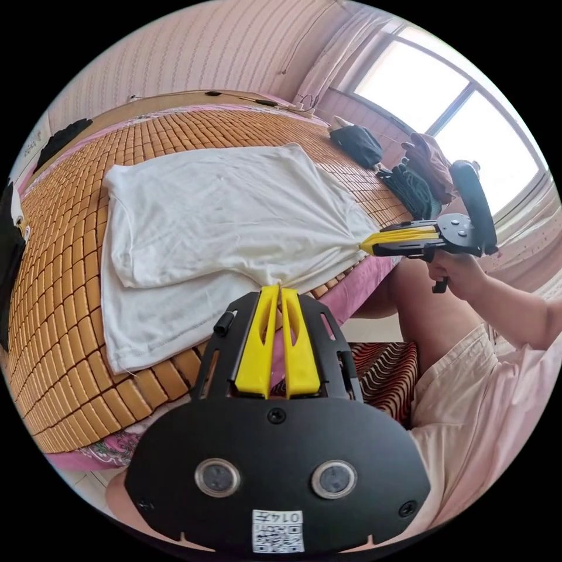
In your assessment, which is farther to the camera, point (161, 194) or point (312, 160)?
point (312, 160)

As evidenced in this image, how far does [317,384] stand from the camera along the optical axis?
6.1cm

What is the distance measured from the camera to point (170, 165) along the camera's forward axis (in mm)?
223

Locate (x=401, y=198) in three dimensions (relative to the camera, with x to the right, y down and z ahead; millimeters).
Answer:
(524, -385, 563)

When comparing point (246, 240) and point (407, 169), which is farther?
point (407, 169)

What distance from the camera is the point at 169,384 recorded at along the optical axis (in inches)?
4.66

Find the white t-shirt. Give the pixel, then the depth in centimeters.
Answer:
(222, 216), 20.9 centimeters

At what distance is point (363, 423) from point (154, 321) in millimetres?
181

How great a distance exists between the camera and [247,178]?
0.869ft

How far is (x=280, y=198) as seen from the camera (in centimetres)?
26.2

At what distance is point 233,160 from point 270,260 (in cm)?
26.6

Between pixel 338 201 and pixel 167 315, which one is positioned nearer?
pixel 167 315

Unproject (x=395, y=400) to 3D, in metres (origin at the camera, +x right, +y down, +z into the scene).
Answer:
(0.170, 0.175, 0.182)

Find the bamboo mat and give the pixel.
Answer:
(64,292)

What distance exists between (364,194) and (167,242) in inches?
20.40

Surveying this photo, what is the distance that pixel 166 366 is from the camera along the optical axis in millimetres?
124

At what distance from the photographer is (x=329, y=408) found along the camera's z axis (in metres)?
0.047

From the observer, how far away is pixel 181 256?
16.4 centimetres

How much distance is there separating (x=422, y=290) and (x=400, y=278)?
8.1 centimetres
